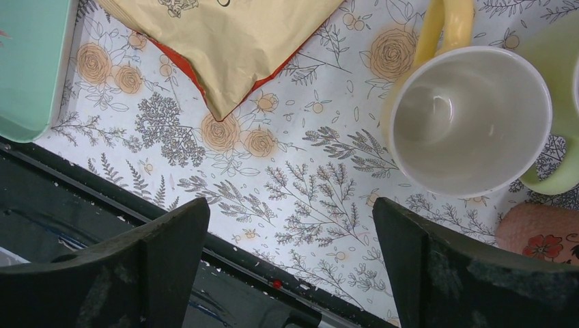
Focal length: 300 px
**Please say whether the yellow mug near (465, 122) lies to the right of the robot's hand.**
Yes

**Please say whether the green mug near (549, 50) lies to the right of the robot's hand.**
Yes

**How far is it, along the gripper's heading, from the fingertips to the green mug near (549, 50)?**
7.4cm

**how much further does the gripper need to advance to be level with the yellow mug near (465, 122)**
9.3cm

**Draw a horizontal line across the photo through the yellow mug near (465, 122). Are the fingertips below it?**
Yes

